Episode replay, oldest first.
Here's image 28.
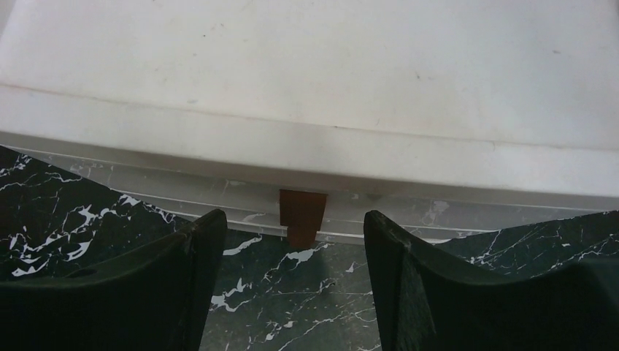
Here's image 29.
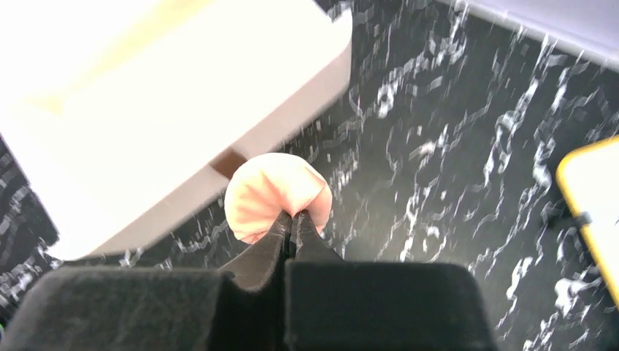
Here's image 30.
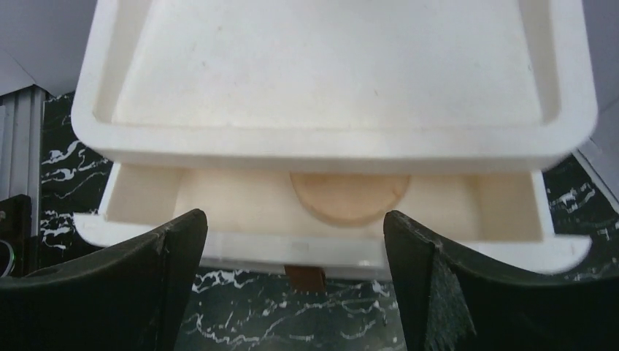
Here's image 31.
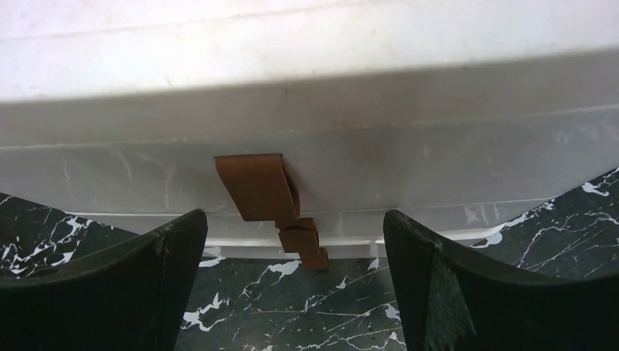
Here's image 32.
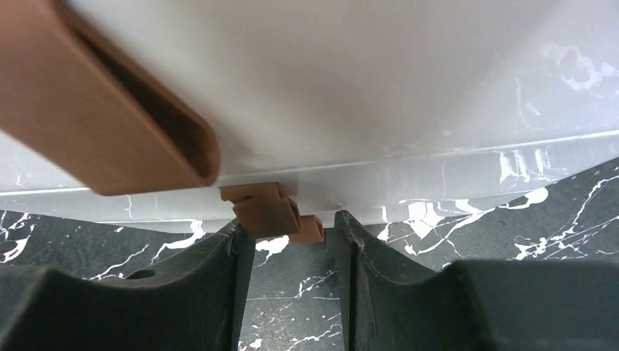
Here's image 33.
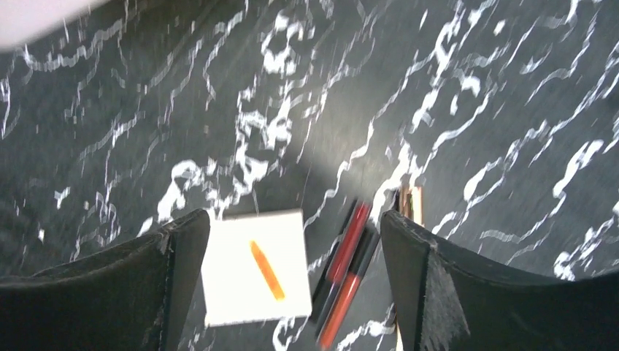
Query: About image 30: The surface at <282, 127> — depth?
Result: That's 17.1cm.
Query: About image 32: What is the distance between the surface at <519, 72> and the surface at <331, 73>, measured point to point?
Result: I get 3.9cm.
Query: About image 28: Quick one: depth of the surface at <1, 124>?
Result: I'd estimate 10.4cm.
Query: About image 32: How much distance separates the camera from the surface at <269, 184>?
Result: The surface at <269, 184> sits about 10.5cm away.
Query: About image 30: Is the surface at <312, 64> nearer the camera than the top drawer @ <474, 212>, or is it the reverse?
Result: The surface at <312, 64> is closer.
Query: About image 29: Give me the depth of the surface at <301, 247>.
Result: Approximately 9.5cm.
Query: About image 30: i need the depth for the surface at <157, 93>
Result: The surface at <157, 93> sits about 19.1cm away.
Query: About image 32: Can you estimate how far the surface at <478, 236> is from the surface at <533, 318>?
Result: Straight line: 20.7cm.
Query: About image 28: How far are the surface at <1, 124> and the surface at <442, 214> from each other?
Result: Just about 18.8cm.
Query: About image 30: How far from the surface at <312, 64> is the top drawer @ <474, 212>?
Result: I get 14.8cm.
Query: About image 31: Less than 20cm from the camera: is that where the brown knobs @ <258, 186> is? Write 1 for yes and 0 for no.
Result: 1
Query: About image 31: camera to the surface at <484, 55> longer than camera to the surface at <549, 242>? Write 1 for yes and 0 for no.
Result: 0
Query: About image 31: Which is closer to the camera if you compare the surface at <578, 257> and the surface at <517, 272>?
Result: The nearer one is the surface at <517, 272>.
